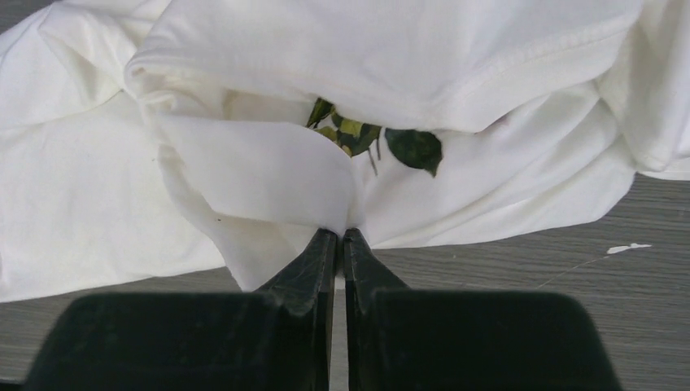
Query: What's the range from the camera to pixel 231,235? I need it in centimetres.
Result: about 15.4 cm
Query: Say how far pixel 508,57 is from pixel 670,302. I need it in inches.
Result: about 8.0 in
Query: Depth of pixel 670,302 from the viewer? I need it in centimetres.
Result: about 23.3 cm
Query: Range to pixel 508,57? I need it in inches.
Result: about 6.8 in
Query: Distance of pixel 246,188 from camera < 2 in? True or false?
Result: false
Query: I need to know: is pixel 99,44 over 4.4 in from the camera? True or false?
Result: true
